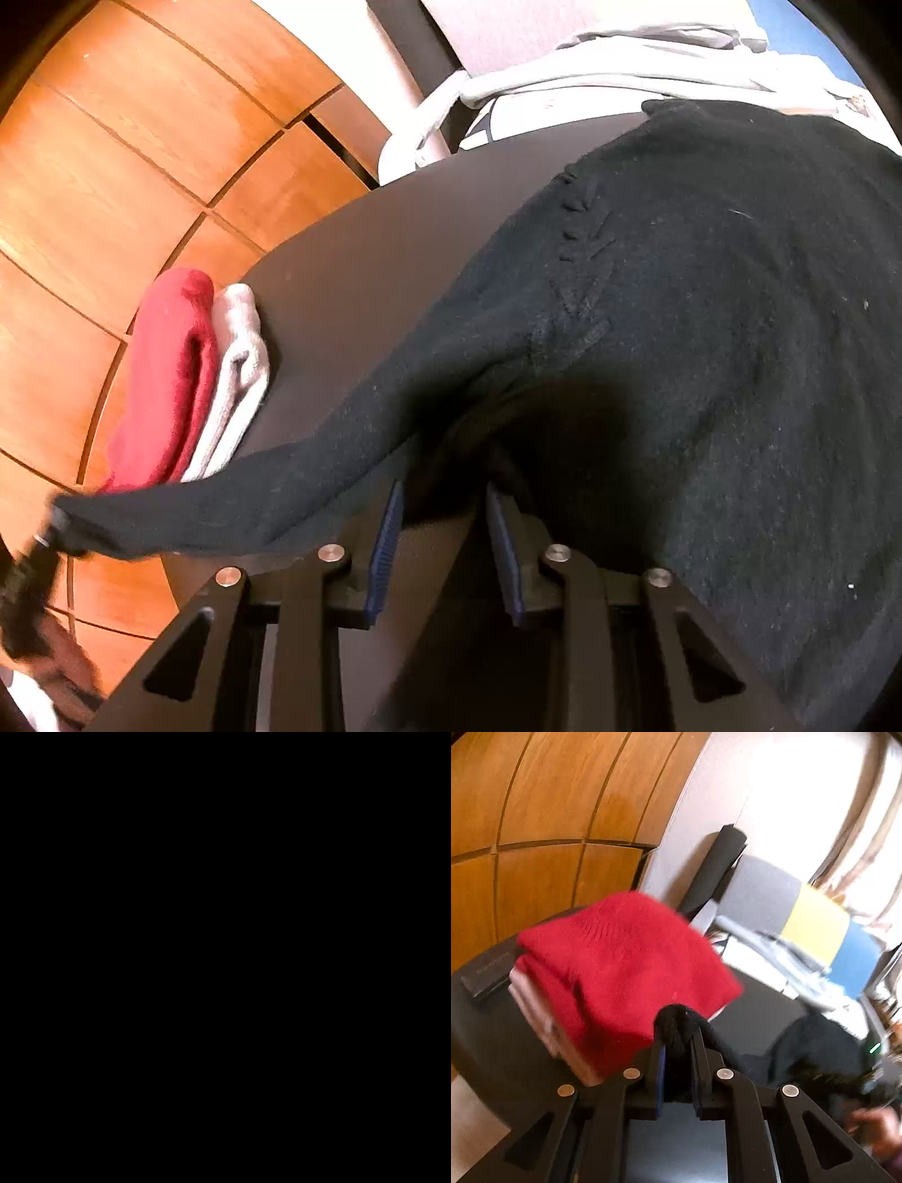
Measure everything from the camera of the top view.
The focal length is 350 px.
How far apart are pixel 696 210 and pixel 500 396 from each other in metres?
0.15

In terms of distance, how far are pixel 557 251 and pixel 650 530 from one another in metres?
0.13

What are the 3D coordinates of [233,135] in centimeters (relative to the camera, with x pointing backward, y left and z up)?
(-63.1, 58.9, 73.0)

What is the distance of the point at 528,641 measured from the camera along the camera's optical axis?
10.0cm

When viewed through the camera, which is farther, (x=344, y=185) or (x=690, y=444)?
(x=344, y=185)

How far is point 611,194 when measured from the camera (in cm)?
15.2

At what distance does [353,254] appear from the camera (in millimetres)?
303

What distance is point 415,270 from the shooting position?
231 mm

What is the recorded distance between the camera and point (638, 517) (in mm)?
96

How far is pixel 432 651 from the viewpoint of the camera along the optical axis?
0.12 metres

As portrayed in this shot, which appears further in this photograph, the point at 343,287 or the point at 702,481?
the point at 343,287

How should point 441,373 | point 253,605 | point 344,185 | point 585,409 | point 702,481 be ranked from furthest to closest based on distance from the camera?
1. point 344,185
2. point 441,373
3. point 585,409
4. point 702,481
5. point 253,605

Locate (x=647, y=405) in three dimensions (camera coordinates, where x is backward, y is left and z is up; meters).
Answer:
(-0.109, -0.072, -0.004)

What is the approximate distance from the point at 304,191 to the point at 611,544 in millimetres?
1102

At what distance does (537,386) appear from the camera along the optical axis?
0.439 feet

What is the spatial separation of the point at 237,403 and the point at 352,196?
969 millimetres

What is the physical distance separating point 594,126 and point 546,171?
7.9 centimetres

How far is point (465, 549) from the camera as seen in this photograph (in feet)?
0.43

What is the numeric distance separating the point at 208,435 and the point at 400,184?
320 millimetres

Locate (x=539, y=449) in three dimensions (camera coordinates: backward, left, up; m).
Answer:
(-0.125, -0.035, -0.020)

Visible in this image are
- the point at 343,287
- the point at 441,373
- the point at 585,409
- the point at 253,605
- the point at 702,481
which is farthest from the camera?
the point at 343,287

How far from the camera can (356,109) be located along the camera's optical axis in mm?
937

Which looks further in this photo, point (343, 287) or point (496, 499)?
point (343, 287)
